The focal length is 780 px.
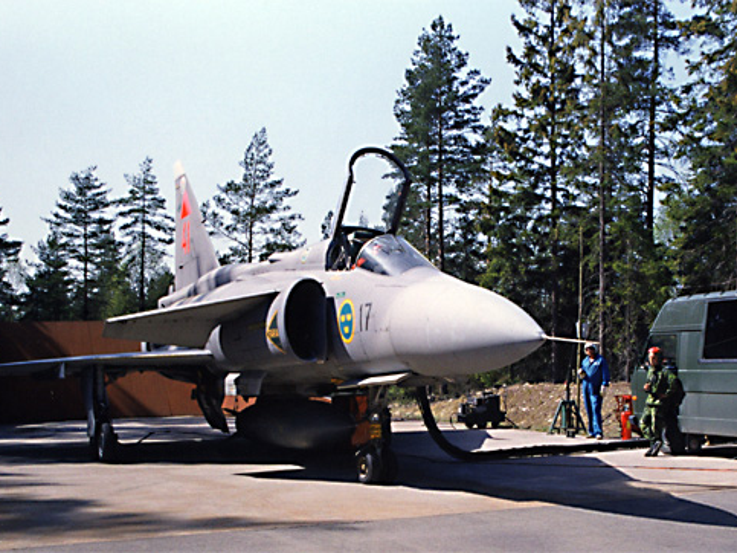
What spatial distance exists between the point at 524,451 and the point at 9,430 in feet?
49.0

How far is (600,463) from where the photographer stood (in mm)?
10893

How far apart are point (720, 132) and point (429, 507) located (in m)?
23.8

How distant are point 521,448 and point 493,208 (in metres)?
24.4

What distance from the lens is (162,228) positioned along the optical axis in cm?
5880

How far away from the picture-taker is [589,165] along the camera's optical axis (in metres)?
28.9

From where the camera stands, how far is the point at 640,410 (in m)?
12.8

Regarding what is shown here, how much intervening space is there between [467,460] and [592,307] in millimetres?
26780

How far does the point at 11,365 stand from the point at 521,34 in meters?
27.5

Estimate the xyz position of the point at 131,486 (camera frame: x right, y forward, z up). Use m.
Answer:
(-2.75, 9.15, -2.44)

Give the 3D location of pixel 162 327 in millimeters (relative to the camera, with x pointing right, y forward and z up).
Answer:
(-3155, 12052, -785)

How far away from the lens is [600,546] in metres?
5.63

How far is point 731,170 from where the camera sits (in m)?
26.7

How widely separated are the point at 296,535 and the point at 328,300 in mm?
3946

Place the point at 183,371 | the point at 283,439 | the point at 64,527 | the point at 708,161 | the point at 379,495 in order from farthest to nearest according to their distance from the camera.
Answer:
the point at 708,161, the point at 183,371, the point at 283,439, the point at 379,495, the point at 64,527

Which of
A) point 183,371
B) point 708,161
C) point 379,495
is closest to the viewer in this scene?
point 379,495

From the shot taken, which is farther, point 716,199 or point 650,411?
point 716,199

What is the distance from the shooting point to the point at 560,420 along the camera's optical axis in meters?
16.5

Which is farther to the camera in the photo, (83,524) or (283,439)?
(283,439)

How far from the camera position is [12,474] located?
1035 centimetres

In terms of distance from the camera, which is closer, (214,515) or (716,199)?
(214,515)

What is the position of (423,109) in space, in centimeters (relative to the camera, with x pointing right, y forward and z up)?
(257, 3605, 778)

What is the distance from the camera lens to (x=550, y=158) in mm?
33877
